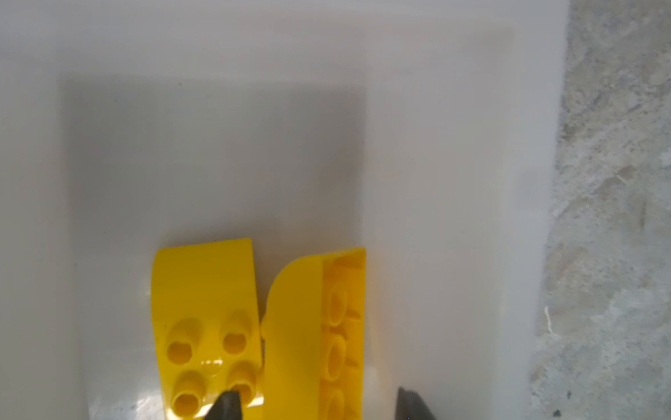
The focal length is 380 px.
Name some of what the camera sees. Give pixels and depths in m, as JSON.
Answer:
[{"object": "curved yellow brick", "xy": [297, 326], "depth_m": 0.115}]

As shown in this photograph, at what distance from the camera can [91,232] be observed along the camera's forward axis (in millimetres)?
125

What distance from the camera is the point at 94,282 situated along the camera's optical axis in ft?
0.419

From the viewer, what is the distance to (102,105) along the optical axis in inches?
4.69

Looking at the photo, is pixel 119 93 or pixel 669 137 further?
pixel 669 137

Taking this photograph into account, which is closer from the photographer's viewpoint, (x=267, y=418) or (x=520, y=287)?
(x=520, y=287)

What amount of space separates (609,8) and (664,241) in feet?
0.331

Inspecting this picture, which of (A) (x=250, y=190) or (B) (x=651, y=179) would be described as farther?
(B) (x=651, y=179)

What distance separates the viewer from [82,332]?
0.425 ft

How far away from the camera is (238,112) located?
0.129 metres

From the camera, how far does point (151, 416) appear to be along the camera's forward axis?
0.140 meters

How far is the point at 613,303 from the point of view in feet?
0.594

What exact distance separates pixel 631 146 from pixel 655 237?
0.043 m

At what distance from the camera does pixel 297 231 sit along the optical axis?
0.462 ft

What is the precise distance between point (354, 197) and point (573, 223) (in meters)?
0.099

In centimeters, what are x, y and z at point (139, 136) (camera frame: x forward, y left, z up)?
(12.3, 6.5, 2.3)

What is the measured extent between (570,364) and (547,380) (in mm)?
13

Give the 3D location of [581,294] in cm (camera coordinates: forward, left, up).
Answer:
(17.6, -10.9, -3.5)
